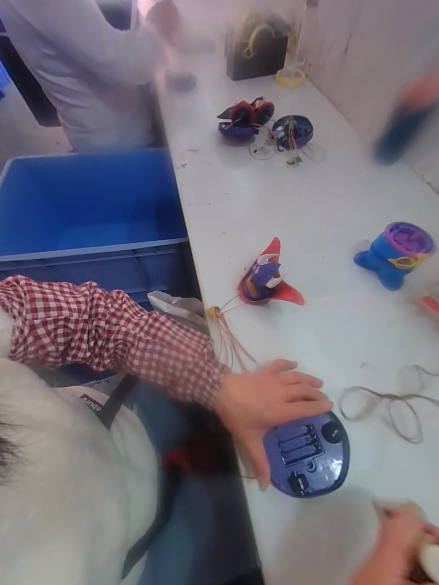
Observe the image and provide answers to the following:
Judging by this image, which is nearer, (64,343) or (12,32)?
(64,343)

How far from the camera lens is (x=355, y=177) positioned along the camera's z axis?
0.657 metres

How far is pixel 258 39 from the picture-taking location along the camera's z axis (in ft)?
2.752

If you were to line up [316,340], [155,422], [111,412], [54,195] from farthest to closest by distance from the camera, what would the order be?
[54,195]
[155,422]
[316,340]
[111,412]

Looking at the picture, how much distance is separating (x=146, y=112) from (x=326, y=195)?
61.4 centimetres

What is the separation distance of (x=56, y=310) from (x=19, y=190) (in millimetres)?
846

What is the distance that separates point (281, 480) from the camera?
30.0 cm

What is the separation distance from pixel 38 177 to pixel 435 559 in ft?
3.765

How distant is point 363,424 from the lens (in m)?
0.343

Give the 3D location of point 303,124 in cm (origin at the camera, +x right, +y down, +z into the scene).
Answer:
(22.8, -45.6, 66.8)

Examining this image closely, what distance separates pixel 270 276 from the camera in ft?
1.290

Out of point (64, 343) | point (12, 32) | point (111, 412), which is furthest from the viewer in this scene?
point (12, 32)

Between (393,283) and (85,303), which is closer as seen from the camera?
(85,303)

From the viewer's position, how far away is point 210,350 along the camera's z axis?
33.3 centimetres

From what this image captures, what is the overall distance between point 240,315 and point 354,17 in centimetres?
86.3

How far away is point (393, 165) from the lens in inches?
24.66

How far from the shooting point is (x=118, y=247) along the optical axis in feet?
1.942

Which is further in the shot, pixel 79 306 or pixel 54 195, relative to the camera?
pixel 54 195

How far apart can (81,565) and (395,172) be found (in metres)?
0.884

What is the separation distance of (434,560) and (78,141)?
1209 mm

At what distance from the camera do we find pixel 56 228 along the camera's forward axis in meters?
0.947

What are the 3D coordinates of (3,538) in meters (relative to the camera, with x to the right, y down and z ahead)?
(-0.144, 0.164, 0.165)

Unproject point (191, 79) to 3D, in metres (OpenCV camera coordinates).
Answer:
(-0.090, -0.694, 0.805)
